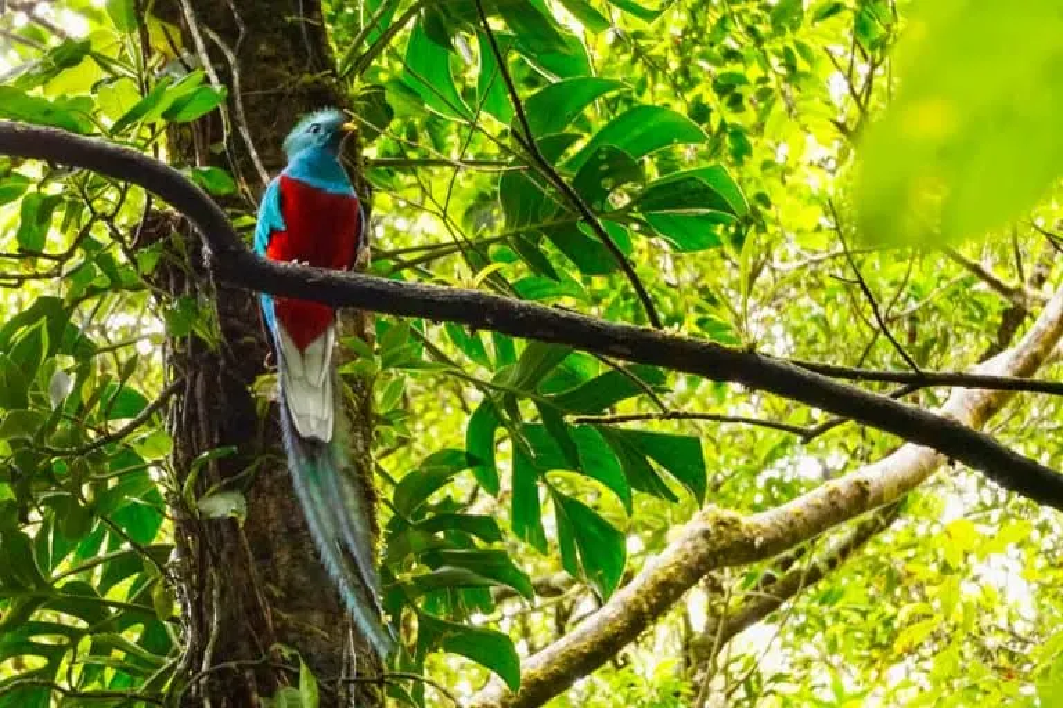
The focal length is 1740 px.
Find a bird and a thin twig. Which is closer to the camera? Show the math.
Bird: pixel (309, 349), depth: about 254.0 cm
Thin twig: pixel (691, 416), depth: about 201.6 cm
Compare the depths: 201.6 < 254.0
Answer: thin twig
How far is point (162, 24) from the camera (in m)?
2.604
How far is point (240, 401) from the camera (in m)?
2.482
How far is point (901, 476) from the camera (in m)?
3.554
